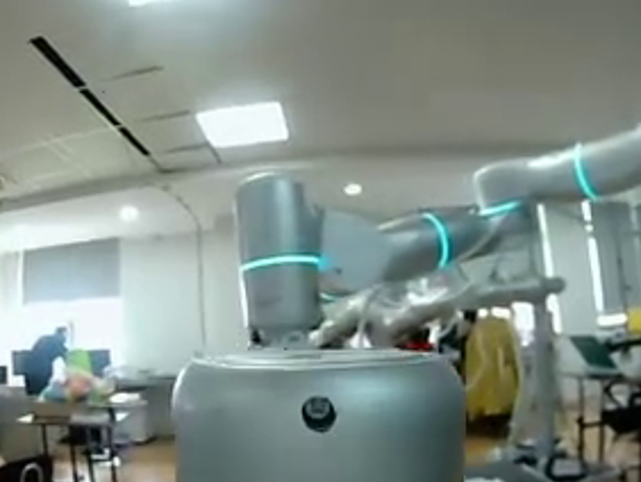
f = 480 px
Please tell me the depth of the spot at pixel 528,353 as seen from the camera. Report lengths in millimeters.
2264 mm.
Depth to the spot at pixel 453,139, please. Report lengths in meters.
3.995 m.
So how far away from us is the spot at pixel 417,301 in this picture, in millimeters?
1720 mm.
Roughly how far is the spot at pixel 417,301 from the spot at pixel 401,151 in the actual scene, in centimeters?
266.9 cm.
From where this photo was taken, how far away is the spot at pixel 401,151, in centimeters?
416.2 cm.
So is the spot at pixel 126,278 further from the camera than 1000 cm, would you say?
Nope.
